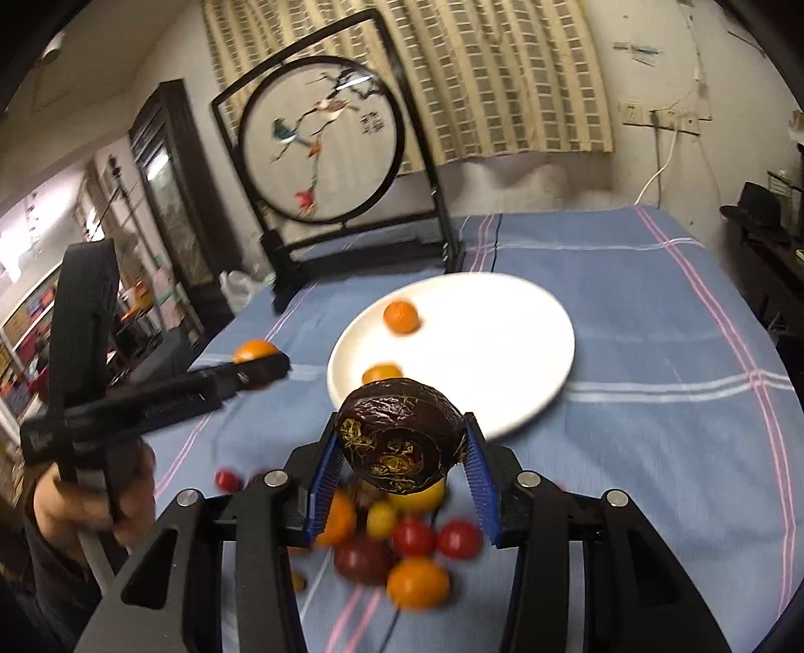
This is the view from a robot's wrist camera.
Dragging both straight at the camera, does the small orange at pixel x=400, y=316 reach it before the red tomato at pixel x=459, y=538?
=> No
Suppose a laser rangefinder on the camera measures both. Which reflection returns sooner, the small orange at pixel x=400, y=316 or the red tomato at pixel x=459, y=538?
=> The red tomato
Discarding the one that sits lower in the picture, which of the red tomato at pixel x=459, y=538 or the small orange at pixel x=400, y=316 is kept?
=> The small orange
